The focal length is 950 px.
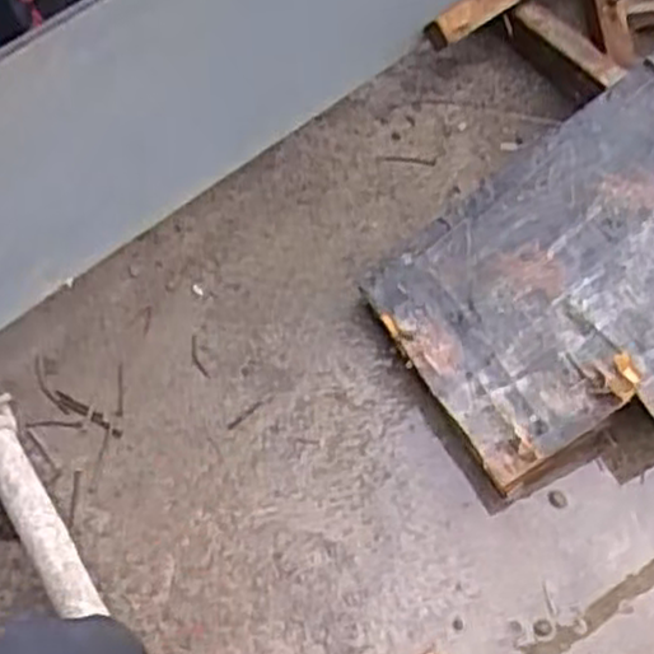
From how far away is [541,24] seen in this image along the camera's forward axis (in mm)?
1388

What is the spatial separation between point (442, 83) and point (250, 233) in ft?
1.238

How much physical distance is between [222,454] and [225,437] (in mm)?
24

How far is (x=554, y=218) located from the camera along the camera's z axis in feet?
4.025

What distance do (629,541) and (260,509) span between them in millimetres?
475

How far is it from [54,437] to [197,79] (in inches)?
20.15

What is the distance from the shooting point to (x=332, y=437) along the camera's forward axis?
1266mm

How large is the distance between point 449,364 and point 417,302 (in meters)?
0.096

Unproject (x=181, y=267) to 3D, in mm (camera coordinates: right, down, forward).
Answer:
(-206, -83, 1401)

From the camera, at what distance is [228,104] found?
1164mm

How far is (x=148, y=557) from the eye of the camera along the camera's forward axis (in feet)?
3.987

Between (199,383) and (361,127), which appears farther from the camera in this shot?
(361,127)

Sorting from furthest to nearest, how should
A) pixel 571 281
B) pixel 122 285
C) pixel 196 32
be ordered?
pixel 122 285, pixel 571 281, pixel 196 32

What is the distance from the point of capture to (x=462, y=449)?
1212mm

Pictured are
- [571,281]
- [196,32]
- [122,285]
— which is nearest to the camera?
[196,32]

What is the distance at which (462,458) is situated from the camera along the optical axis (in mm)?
1219

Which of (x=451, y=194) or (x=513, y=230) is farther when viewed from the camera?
(x=451, y=194)

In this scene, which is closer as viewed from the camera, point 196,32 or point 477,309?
point 196,32

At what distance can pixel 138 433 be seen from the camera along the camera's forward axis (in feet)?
4.251

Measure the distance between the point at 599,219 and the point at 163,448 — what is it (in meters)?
0.641

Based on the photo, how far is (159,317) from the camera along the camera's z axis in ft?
4.538

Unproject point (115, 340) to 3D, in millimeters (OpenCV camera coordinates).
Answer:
(-288, 20, 1344)

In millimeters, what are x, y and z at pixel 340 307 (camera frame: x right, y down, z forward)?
(20, -27, 1343)
